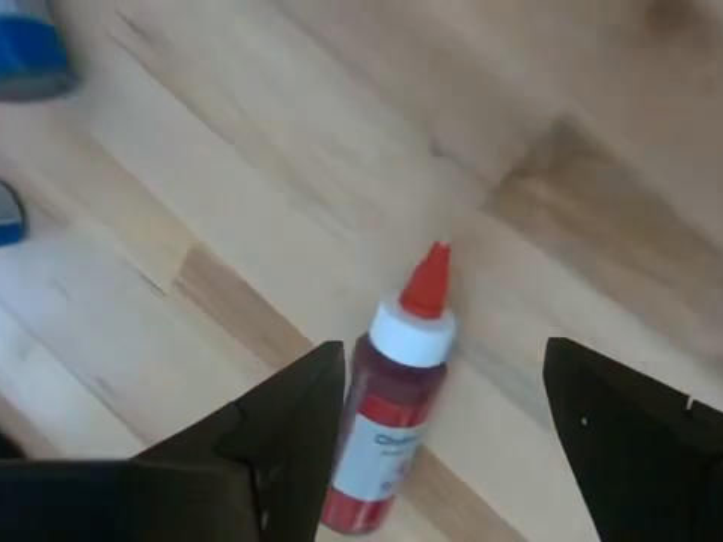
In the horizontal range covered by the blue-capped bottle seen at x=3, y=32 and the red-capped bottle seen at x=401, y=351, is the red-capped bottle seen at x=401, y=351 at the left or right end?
Right
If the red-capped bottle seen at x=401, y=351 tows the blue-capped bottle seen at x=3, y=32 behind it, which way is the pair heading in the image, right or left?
Right
